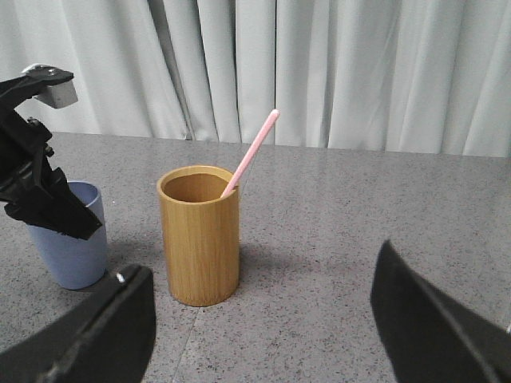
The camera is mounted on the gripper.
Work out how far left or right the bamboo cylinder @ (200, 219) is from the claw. 5 centimeters left
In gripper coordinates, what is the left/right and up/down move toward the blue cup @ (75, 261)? 19 centimeters left; 15 centimeters down
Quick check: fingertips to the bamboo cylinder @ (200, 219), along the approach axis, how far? 23 centimeters
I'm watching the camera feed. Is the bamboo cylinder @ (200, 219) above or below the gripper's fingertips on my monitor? above
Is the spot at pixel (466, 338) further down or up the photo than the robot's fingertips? down
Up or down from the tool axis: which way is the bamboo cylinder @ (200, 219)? down
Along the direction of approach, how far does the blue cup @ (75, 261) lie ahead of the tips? 26 centimeters
